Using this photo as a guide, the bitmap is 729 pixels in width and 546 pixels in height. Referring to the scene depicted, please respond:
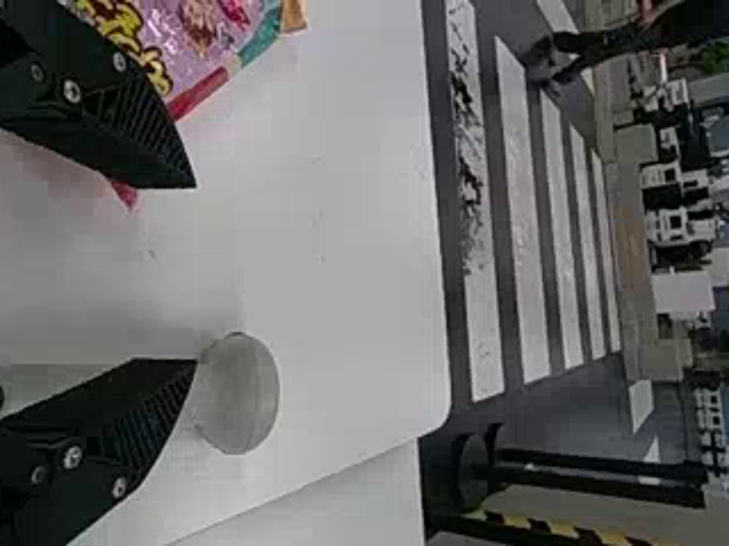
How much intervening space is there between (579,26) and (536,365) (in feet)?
14.705

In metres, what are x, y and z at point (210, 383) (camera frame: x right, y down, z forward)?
(-0.081, 0.059, 0.261)

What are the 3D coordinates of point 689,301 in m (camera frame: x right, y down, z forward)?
(4.949, 0.434, 7.579)

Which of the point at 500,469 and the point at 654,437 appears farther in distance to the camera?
the point at 654,437

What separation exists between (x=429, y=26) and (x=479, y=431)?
200.8 cm

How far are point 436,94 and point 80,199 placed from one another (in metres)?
2.353

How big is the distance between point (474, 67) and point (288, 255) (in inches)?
111.22

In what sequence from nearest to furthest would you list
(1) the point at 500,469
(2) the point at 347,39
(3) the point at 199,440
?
(3) the point at 199,440 < (2) the point at 347,39 < (1) the point at 500,469

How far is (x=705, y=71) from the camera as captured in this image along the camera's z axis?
1268.5cm

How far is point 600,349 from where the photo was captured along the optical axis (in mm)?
4790

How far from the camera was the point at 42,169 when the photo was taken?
0.253 meters

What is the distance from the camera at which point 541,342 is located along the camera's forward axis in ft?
10.940

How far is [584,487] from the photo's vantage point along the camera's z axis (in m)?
1.932

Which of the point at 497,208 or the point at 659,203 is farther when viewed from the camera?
the point at 659,203

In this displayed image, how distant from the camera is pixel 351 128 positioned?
0.484 meters

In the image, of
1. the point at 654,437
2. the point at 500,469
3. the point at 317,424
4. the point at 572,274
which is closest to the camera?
the point at 317,424

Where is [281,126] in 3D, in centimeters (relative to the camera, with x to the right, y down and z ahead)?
(-6.8, -12.1, 40.3)

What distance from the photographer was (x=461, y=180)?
2.541 m

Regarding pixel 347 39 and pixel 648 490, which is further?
pixel 648 490

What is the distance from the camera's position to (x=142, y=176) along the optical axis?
197mm

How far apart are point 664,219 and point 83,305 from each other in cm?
918.3

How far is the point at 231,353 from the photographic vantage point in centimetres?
27.2

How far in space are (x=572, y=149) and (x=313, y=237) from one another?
4.877m
